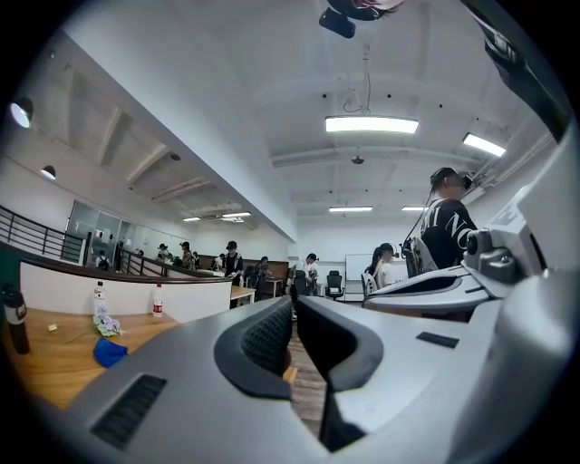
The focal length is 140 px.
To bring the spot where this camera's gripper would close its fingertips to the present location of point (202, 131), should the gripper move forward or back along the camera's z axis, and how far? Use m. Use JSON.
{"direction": "forward", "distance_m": 0.940}

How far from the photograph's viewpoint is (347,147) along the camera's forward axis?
7.522 ft

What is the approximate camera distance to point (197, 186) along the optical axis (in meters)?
3.408

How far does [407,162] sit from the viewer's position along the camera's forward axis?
222.7 centimetres

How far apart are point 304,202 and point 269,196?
1910mm

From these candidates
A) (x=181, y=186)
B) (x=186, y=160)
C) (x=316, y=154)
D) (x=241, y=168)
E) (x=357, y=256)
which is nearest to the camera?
(x=186, y=160)

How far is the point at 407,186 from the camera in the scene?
10.140 ft

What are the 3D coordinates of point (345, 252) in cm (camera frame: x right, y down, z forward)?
(196.1, 75.7, 453.7)

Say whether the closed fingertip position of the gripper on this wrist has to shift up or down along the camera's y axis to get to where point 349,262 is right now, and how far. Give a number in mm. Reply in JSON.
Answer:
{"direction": "down", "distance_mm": 1042}

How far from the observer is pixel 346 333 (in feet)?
0.176

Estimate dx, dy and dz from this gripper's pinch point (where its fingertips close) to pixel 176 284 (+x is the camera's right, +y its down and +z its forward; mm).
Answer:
(-856, 347, 702)

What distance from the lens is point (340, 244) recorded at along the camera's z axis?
4.636m

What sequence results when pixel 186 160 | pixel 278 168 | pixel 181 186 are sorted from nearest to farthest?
pixel 186 160
pixel 278 168
pixel 181 186

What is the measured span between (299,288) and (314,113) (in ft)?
10.528

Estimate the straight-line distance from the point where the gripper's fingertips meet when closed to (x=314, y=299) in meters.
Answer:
0.016

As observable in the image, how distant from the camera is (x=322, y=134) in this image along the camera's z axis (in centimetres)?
216.5

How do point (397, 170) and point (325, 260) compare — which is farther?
point (325, 260)

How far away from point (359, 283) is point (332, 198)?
3.025 m

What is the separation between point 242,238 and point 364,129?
5111mm

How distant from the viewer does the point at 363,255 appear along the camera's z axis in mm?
4405

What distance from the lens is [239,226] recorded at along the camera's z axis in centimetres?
541.5

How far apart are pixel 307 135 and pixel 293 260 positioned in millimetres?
3885

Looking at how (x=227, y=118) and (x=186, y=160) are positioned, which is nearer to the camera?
(x=186, y=160)

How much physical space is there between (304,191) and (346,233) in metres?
2.220

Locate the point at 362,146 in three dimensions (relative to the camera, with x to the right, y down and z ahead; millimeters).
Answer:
(1449, -1671, 2255)

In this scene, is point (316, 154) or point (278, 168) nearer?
point (316, 154)

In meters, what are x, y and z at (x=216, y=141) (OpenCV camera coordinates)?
(-0.815, -0.991, 1.253)
